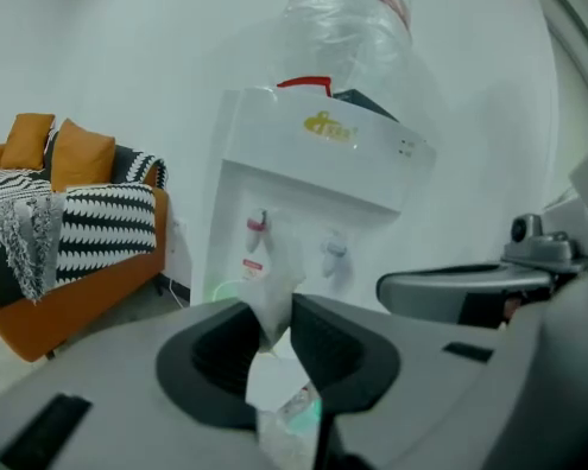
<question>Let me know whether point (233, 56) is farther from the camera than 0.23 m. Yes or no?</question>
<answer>yes</answer>
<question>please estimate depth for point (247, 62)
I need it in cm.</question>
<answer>39.7 cm</answer>
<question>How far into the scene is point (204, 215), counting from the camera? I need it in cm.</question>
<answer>24.3 cm</answer>
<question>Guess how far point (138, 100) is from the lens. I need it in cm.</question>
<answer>45.8 cm</answer>
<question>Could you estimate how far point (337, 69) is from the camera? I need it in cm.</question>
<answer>18.9 cm</answer>
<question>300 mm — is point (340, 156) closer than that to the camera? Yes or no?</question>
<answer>yes</answer>
